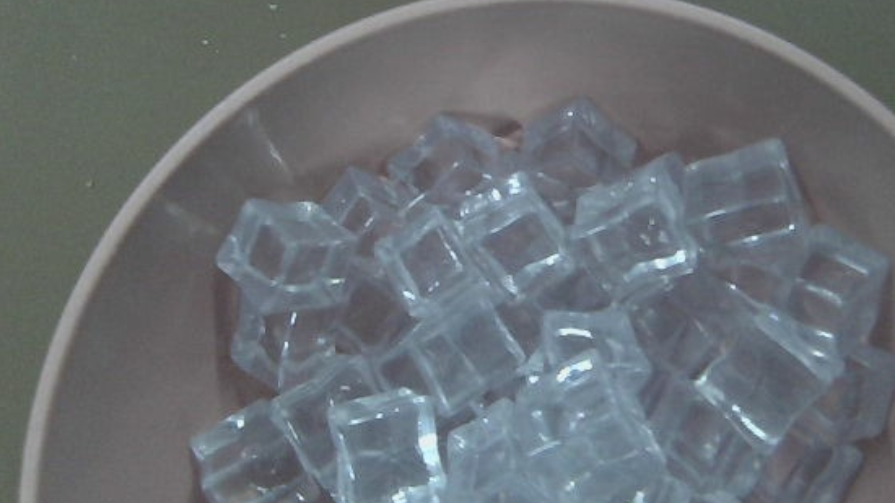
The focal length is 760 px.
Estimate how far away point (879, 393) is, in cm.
18.3
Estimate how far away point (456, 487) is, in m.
0.172
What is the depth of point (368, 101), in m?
0.173
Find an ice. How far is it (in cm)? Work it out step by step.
Position in the image: (388, 458)
Endpoints: (339, 467), (437, 450)
Size in the image = sqrt((437 - 339)^2 + (467 - 450)^2) = 99 px
Actual size ≈ 2.2 cm
Depth = focal length * actual size / size in the image = 760 * 2.2 / 99 = 16.9 cm
